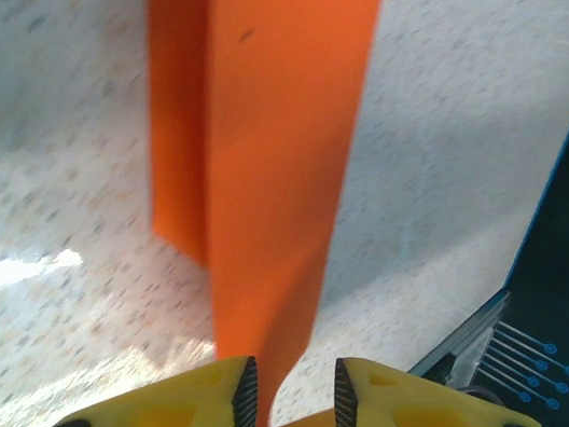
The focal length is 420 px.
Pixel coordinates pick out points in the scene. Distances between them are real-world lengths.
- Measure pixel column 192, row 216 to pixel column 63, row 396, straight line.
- About 7.9 centimetres.
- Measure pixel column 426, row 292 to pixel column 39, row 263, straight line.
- About 33.8 centimetres.
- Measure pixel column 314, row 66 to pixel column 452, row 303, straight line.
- About 38.5 centimetres.
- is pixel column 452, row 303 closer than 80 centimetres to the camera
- yes
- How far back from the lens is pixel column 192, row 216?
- It's roughly 15.1 centimetres from the lens.
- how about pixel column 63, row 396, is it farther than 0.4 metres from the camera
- no
